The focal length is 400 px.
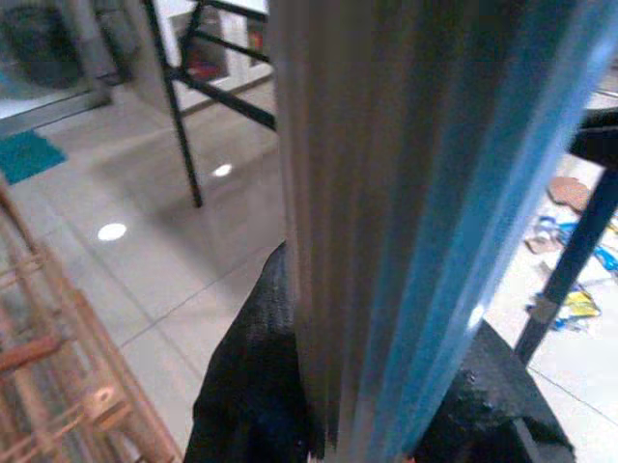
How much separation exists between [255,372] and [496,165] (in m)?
0.04

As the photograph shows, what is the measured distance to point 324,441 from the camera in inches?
2.42

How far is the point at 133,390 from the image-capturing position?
45.8 cm

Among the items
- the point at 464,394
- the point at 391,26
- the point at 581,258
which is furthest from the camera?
the point at 581,258

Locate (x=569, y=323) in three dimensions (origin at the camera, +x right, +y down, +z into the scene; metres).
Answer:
(0.695, 0.242, 1.024)

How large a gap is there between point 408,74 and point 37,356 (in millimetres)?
568

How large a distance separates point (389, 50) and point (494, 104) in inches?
0.48

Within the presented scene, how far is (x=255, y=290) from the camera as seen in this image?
0.07 meters

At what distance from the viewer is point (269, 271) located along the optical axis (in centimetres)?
7.5

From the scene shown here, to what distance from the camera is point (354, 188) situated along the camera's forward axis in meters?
0.04

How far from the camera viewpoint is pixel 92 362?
1.564 feet

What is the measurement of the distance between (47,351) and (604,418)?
1085 millimetres

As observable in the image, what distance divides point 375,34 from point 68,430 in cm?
53.4

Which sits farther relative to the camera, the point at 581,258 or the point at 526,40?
the point at 581,258

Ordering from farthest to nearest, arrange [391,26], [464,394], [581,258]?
1. [581,258]
2. [464,394]
3. [391,26]

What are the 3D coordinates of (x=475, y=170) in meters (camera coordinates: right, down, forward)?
(0.018, -0.007, 0.043)

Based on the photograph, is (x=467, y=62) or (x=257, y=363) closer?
(x=467, y=62)

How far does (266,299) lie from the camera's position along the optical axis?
6.8 centimetres

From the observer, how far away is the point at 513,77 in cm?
3.8

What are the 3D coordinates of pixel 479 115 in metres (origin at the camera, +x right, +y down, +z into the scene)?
(0.018, -0.012, 0.040)

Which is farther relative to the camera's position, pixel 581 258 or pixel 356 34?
pixel 581 258

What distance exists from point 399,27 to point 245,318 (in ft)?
0.16

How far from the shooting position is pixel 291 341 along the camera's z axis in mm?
62
